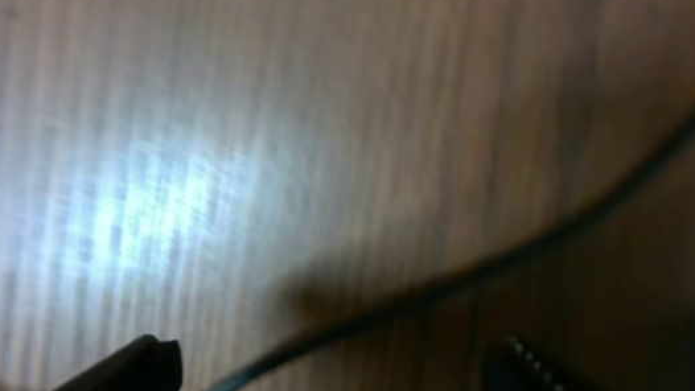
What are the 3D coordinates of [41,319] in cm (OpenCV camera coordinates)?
(-9.9, 4.0, 13.3)

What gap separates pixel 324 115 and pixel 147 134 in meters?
0.054

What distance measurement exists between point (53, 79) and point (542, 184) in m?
0.149

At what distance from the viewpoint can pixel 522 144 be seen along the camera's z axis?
12.3 cm

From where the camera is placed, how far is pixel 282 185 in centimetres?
12.7

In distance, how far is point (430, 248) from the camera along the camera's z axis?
0.126m

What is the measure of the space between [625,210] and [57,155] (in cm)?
17.0

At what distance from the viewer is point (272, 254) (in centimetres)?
12.8

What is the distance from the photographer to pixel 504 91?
0.123 meters

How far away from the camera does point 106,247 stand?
0.428ft

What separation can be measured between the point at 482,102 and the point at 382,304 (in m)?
0.065

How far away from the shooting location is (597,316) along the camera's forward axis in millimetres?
126

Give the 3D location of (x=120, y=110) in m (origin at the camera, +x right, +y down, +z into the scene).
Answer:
(-0.068, -0.026, 0.128)

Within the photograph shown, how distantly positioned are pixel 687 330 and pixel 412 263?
82mm

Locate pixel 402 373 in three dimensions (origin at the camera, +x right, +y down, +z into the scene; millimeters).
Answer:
(17, 54, 129)

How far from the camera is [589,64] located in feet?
0.399

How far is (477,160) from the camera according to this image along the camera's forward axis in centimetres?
12.4

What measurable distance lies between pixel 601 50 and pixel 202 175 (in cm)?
11.9
